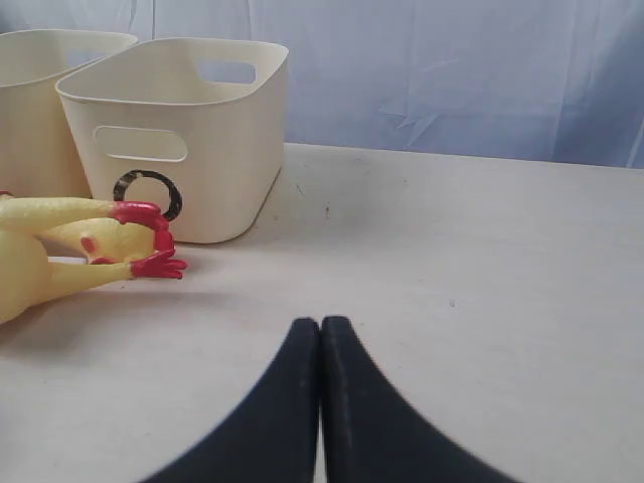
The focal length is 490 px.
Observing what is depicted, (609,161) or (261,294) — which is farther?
(609,161)

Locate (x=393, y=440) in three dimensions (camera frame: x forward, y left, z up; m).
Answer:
(0.068, -0.010, -0.030)

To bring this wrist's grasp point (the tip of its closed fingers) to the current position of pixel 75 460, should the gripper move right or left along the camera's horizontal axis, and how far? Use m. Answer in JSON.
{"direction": "left", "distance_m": 0.143}

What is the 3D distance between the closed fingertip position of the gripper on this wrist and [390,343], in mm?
270

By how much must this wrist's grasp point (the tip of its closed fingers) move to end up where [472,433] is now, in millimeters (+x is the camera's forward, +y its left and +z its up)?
(193, -95, -101)

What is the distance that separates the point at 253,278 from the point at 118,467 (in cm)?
18.7

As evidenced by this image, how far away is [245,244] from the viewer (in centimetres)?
49.0

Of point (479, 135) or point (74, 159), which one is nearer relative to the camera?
point (74, 159)

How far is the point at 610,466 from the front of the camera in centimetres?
29.4

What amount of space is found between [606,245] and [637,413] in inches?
8.44

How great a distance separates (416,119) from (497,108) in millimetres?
126

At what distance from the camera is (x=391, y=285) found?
0.438 m

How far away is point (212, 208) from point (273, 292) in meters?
0.098

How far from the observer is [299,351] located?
9.7 cm

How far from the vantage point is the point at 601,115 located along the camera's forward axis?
76.0 cm

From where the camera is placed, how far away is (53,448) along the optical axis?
300 millimetres

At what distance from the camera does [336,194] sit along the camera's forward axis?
1.909ft

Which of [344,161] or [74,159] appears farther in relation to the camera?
[344,161]

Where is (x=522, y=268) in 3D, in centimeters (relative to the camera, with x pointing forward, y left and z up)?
(46.4, -18.7, -4.4)

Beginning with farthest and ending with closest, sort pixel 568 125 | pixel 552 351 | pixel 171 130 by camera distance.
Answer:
pixel 568 125 → pixel 171 130 → pixel 552 351

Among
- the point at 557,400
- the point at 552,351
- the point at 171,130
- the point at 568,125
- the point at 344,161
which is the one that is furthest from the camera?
the point at 568,125

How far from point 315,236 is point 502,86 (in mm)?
444

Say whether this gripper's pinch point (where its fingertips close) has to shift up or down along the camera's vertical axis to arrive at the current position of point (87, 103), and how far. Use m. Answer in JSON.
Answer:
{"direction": "up", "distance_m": 0.127}

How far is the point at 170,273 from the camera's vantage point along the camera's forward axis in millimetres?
420

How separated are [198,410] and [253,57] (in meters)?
0.425

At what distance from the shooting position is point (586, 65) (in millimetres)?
725

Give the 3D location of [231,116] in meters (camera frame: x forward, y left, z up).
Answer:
(0.414, 0.074, 0.087)
